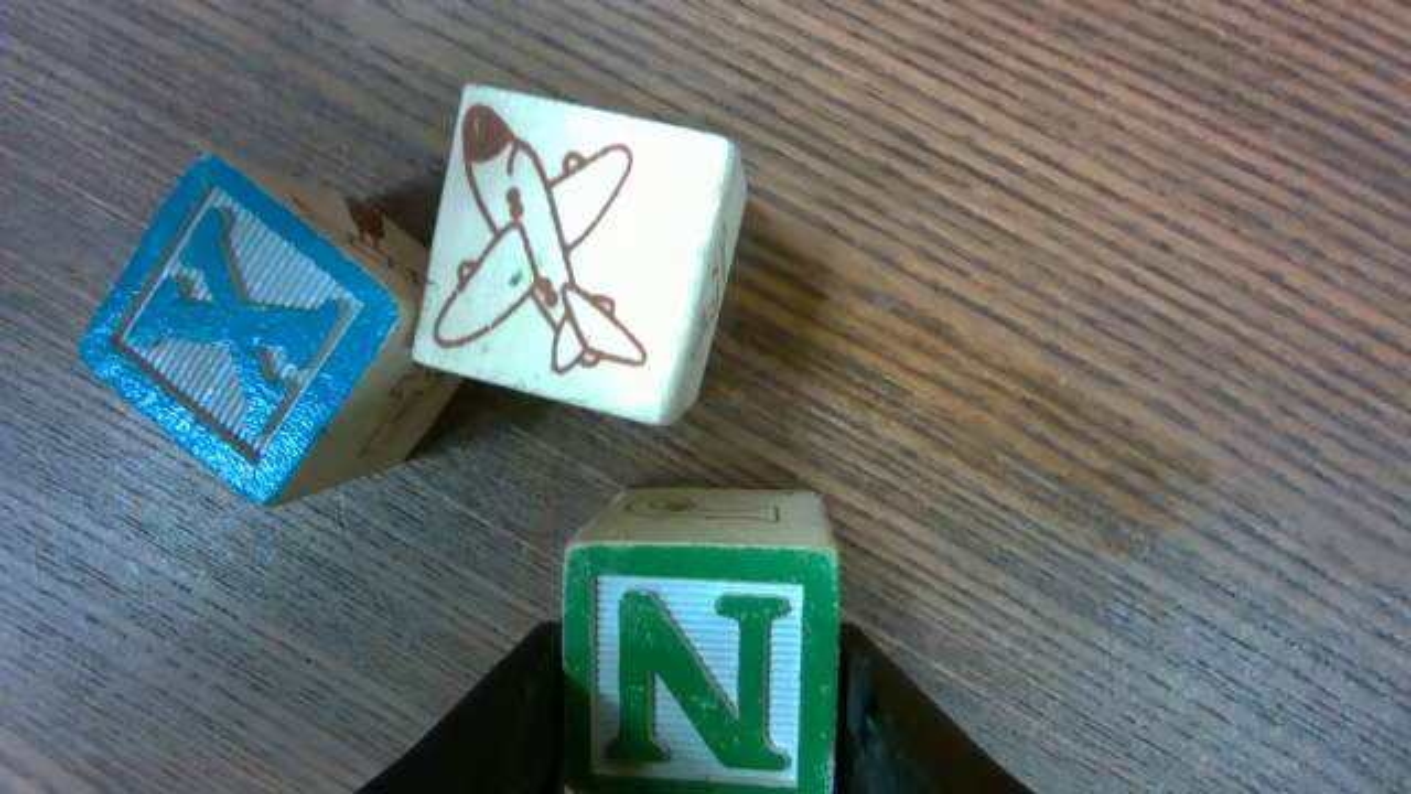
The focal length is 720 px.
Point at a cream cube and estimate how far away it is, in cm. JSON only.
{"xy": [589, 195], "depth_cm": 7.3}
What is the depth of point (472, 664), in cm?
11.1
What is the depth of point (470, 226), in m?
0.075
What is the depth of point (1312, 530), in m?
0.097
